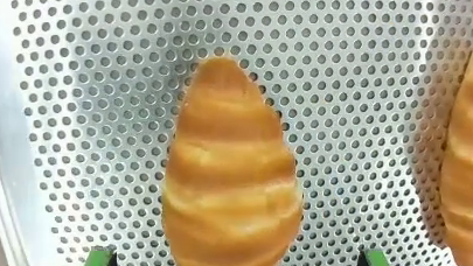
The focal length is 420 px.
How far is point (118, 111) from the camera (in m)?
0.21
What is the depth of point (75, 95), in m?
0.20
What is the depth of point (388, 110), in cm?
22.7
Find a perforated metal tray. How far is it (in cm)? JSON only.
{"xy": [356, 13], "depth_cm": 20.8}
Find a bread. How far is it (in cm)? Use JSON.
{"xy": [231, 194], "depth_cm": 18.3}
